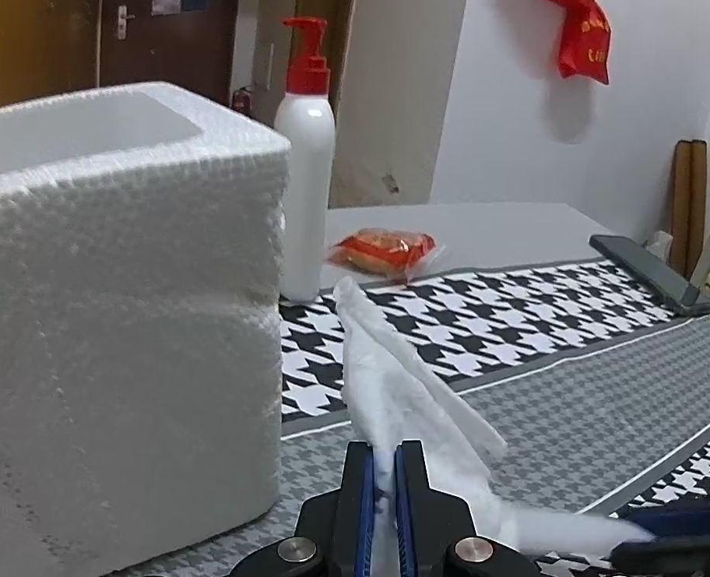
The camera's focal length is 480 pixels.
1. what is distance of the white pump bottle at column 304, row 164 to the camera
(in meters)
Approximately 0.298 m
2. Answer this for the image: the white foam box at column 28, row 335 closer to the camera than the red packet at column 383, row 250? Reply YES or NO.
YES
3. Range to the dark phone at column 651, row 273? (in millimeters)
Approximately 460 mm
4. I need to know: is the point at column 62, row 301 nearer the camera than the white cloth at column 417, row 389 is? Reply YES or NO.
YES
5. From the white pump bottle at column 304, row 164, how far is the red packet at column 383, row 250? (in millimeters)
Approximately 120 mm
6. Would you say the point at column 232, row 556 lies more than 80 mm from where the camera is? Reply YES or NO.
YES
